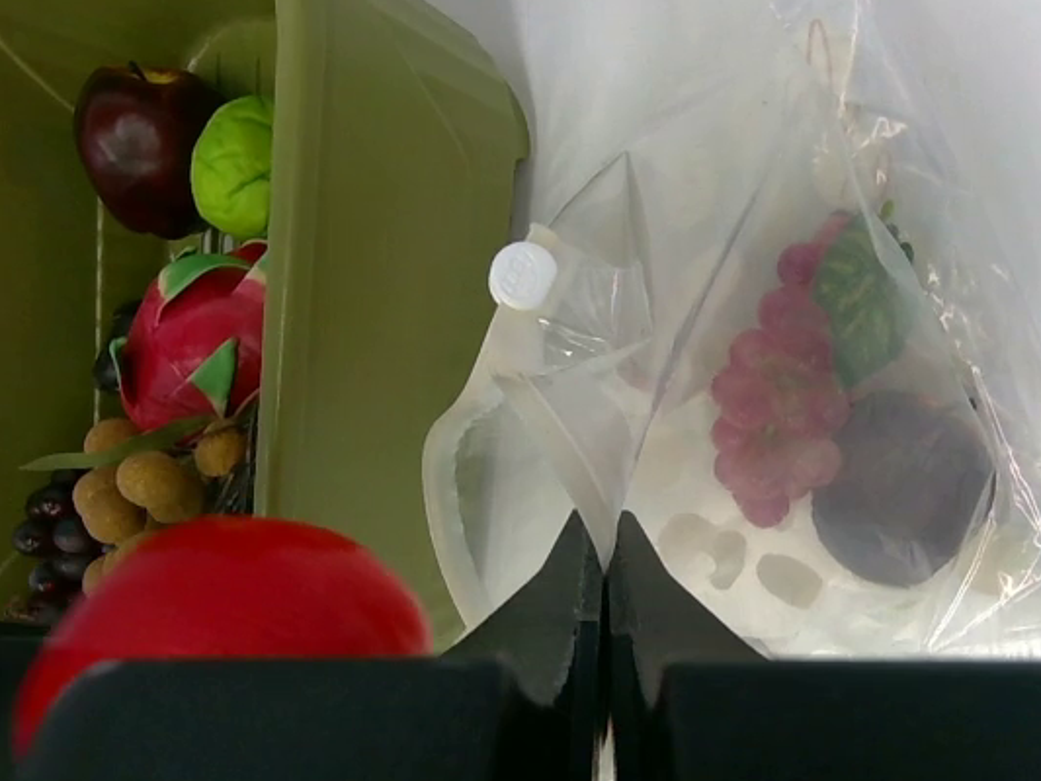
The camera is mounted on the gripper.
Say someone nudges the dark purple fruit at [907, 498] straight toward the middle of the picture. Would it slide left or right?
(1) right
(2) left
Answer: (2)
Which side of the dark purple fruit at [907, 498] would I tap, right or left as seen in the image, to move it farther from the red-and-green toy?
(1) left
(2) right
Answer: (1)
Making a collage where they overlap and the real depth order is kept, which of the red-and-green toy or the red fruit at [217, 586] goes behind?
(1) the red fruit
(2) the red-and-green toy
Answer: (2)
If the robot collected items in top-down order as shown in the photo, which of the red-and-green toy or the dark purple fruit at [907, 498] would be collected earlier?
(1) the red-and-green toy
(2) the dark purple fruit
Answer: (1)
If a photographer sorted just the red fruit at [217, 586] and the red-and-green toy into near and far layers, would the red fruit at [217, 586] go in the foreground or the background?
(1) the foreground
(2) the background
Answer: (1)
